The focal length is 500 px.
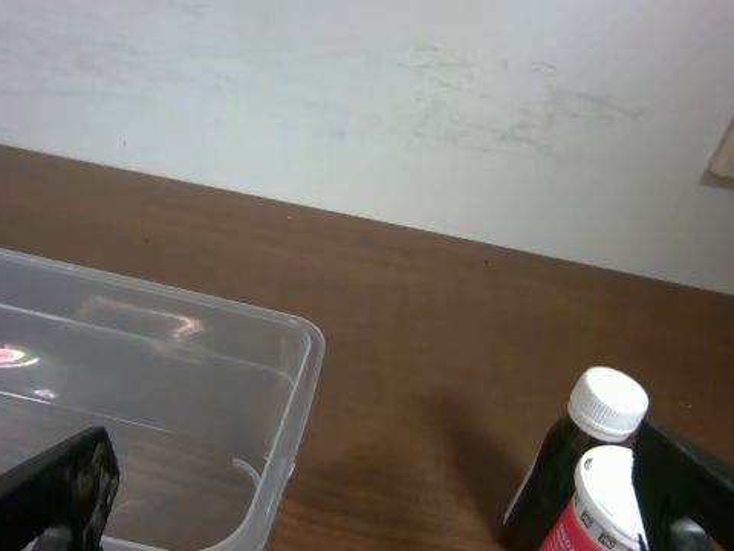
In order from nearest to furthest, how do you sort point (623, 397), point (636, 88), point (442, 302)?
1. point (623, 397)
2. point (442, 302)
3. point (636, 88)

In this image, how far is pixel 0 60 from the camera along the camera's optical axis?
0.575 metres

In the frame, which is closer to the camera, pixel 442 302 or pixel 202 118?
pixel 442 302

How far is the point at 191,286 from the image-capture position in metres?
0.434

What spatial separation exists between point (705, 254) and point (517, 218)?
0.230 m

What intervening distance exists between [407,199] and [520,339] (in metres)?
0.236

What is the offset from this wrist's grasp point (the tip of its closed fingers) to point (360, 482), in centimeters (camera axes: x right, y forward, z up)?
(-0.2, 19.6, -8.7)

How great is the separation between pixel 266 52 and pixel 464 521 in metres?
0.498

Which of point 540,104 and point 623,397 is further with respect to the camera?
point 540,104

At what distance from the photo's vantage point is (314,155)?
59.7 centimetres

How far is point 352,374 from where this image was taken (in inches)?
14.67

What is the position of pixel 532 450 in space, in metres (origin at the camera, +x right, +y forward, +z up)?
(0.112, 0.338, -0.119)

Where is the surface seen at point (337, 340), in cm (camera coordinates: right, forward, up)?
(-2.4, 40.5, -5.3)

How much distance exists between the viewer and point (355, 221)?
2.028 ft

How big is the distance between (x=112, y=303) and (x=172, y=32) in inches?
16.41

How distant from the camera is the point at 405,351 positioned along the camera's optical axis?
0.409m

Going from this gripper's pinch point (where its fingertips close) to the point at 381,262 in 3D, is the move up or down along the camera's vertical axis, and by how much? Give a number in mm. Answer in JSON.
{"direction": "up", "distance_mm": 49}

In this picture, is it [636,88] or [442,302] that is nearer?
[442,302]

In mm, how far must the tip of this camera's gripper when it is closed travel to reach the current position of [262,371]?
173

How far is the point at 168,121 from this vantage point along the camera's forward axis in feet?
1.949

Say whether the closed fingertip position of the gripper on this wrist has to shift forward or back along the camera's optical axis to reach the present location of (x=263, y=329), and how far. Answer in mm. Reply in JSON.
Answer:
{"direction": "forward", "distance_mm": 150}

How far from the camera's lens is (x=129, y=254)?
460mm

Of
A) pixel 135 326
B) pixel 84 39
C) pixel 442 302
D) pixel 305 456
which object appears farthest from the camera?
pixel 84 39

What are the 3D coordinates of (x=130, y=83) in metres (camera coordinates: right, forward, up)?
(-0.279, 0.576, 0.227)

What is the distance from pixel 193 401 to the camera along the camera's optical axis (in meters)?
0.278

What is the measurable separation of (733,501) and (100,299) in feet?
0.874

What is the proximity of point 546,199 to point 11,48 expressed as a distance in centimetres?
65.5
